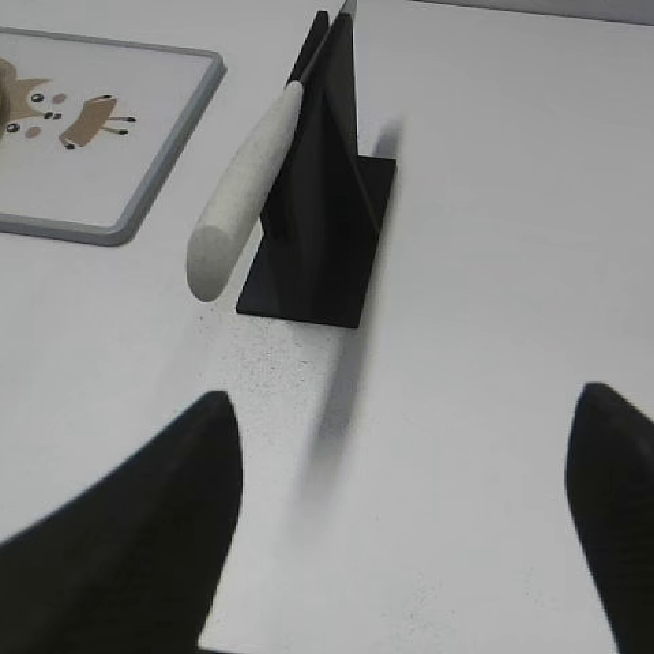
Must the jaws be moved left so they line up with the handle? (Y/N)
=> Y
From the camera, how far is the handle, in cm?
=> 26.4
